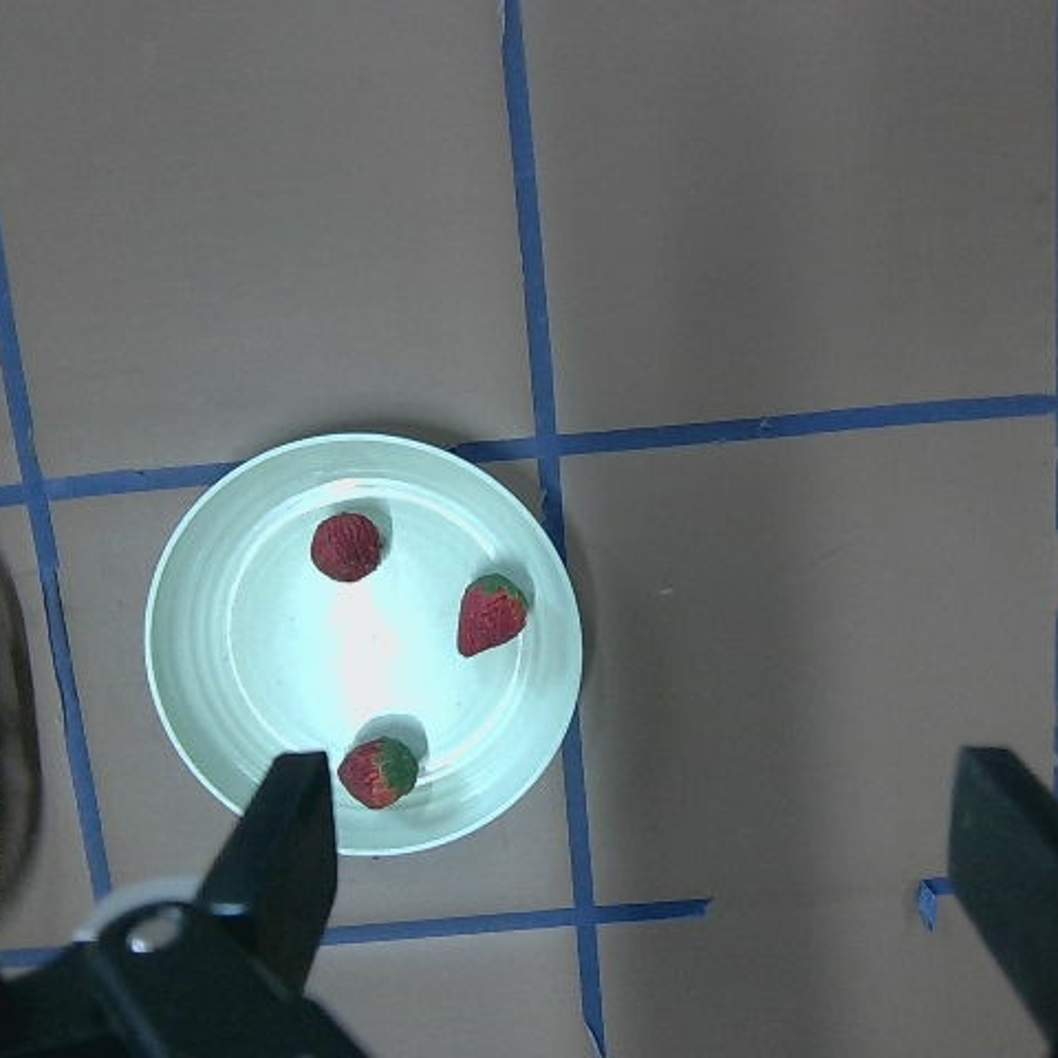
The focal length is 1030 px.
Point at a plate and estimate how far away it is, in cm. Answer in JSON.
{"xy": [276, 660], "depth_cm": 48.2}
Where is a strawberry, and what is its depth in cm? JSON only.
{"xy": [492, 605], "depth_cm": 45.3}
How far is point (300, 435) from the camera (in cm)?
47.1
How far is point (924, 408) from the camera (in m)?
0.469
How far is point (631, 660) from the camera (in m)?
0.490
